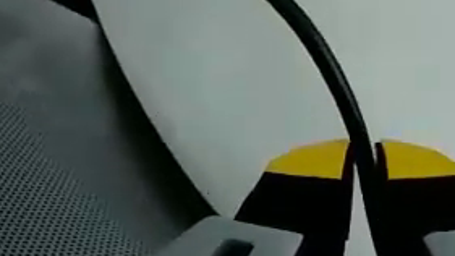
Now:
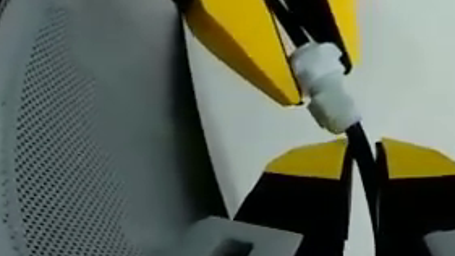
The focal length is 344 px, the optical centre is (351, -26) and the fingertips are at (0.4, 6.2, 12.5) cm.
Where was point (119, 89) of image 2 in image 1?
[61, 104]
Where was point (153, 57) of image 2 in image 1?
[83, 70]
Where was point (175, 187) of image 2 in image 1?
[132, 173]
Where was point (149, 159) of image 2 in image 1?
[102, 156]
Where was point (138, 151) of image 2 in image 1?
[89, 151]
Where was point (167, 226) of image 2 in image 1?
[136, 213]
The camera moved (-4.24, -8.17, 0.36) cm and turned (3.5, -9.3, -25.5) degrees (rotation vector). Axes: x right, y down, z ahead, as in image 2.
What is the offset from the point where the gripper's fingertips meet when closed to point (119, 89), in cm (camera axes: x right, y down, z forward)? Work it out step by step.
In image 1: (61, 104)
Lens distortion: too large to triangulate
Depth by eye ≈ 21.8 cm
Right of the camera ≈ -18.7 cm
Down from the camera ≈ 9.2 cm
Offset = (right, down, depth) - fingertips = (-18.7, 9.2, 21.8) - (0.4, 6.2, 12.5) = (-19.1, 3.0, 9.3) cm
Would the fingertips close on that exact spot? no
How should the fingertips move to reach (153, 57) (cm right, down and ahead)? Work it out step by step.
In image 1: (83, 70)
Lens distortion: too large to triangulate
Depth by eye ≈ 28.0 cm
Right of the camera ≈ -18.8 cm
Down from the camera ≈ 7.8 cm
Offset = (right, down, depth) - fingertips = (-18.8, 7.8, 28.0) - (0.4, 6.2, 12.5) = (-19.2, 1.6, 15.5) cm
Would the fingertips close on that exact spot? no
